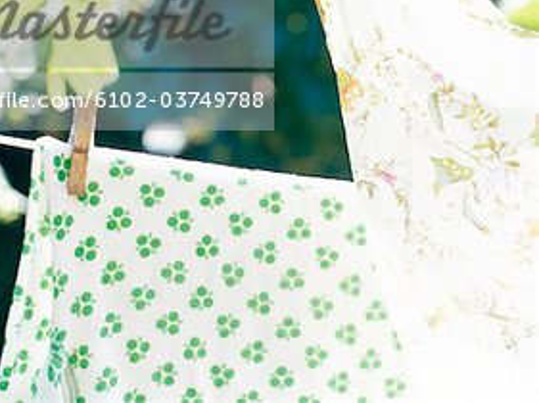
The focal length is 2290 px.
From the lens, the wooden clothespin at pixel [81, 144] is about 5.2 ft away.
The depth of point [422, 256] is 5.1 ft.
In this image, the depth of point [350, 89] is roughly 5.2 ft.
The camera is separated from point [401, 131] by 5.1 ft.
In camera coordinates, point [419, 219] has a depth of 5.1 ft.
